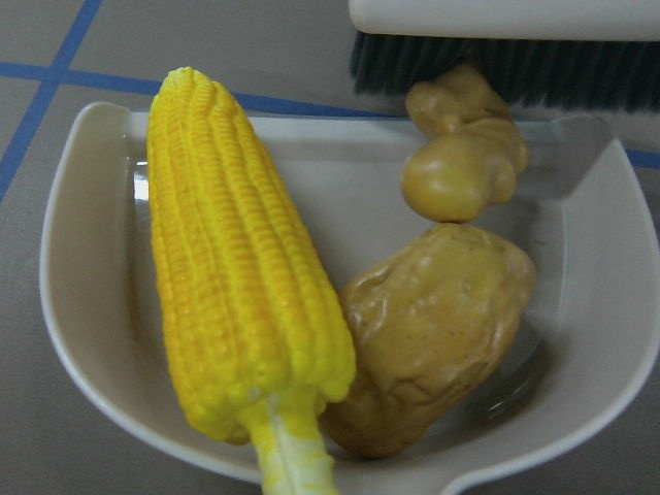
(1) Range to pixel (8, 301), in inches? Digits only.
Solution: 8
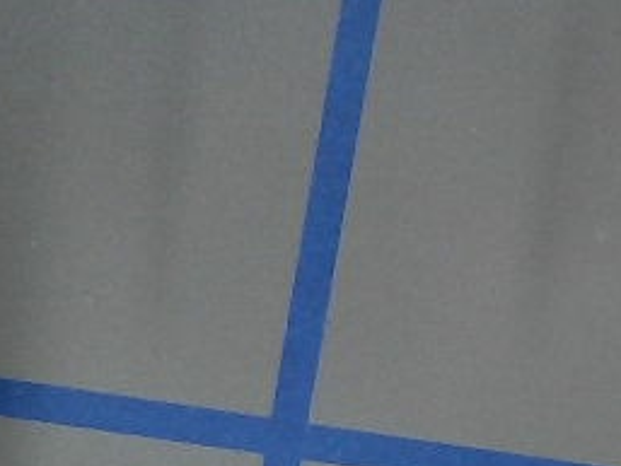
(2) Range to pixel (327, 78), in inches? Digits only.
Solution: 12
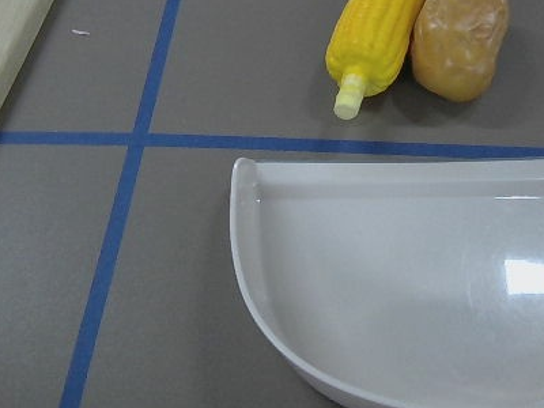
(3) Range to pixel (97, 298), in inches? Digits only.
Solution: 14
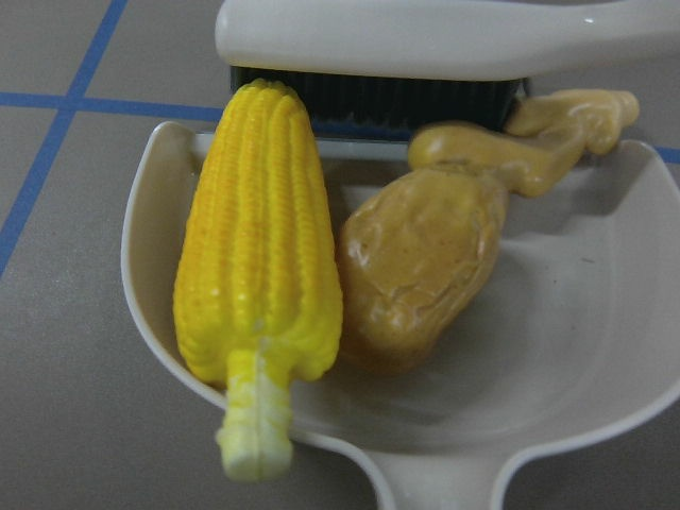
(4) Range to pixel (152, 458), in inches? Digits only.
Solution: 8
